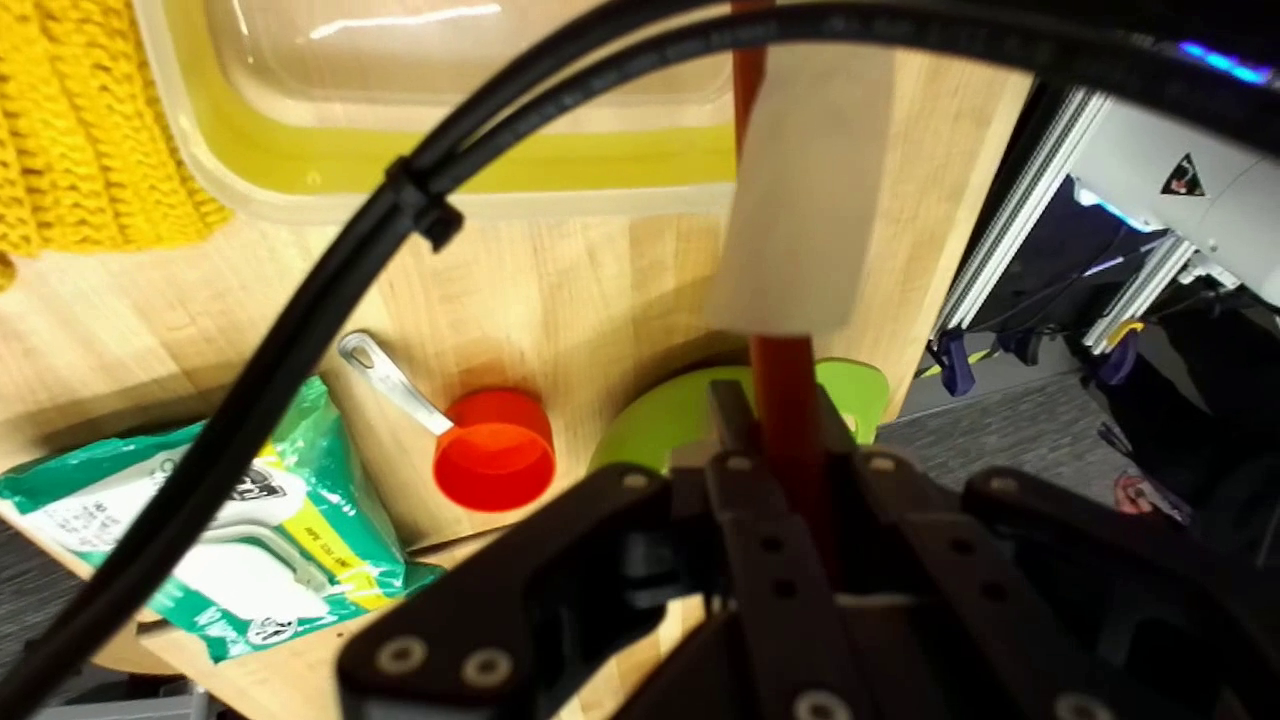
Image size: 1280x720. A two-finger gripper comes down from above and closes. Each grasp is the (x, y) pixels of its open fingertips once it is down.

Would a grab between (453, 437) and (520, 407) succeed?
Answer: No

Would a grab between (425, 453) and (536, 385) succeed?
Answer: Yes

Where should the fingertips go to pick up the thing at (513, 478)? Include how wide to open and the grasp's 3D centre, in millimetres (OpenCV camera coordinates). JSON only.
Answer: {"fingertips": [[417, 447], [542, 388]], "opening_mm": 86, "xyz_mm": [-99, 36, 450]}

